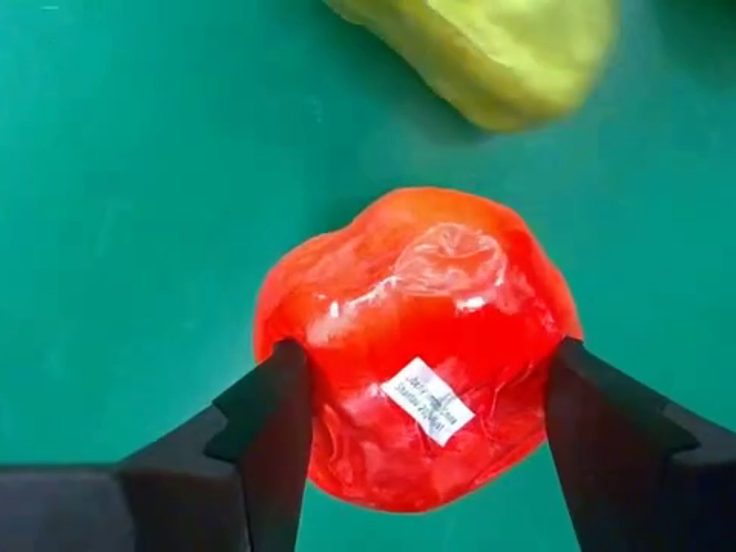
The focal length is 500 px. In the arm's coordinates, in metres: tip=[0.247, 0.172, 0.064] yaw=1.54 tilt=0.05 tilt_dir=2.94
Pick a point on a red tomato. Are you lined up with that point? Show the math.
Red tomato: pixel (430, 284)
Where the gripper would land: (426, 367)
Offset right in the image ≈ -0.001 m
Offset up in the image ≈ 0.022 m
Image right, in the arm's axes = (cos(yaw), sin(yaw)) = (cos(1.54), sin(1.54)) = (0.031, 1.000)
Image up, in the arm's axes = (-sin(yaw), cos(yaw)) = (-1.000, 0.031)
Move = offset right * image right + offset up * image up = -0.001 * (0.031, 1.000) + 0.022 * (-1.000, 0.031) = (-0.022, 0.000) m
New position = tip + move = (0.247, 0.172) + (-0.022, 0.000) = (0.225, 0.172) m
Length of the move = sqrt((-0.022)^2 + 0.000^2) = 0.022 m
Lined up (within 0.02 m)? 0.022 >= 0.02, so no
